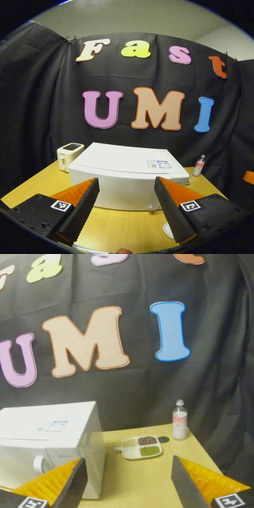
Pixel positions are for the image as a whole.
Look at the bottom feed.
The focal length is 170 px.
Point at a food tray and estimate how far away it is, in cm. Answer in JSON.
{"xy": [142, 447], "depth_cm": 65.6}
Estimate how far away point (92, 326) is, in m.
0.694
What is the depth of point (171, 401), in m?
0.805
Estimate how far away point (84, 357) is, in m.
0.736
